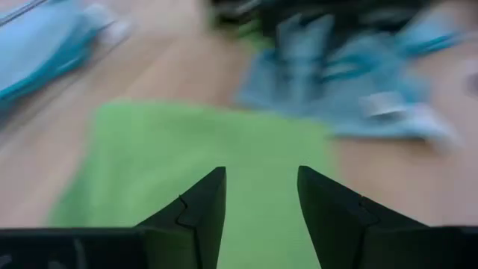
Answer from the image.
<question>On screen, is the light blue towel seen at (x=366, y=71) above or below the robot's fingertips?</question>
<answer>above</answer>
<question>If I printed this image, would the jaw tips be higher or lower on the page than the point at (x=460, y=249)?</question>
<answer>higher</answer>
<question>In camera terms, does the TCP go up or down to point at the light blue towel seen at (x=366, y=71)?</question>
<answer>up</answer>
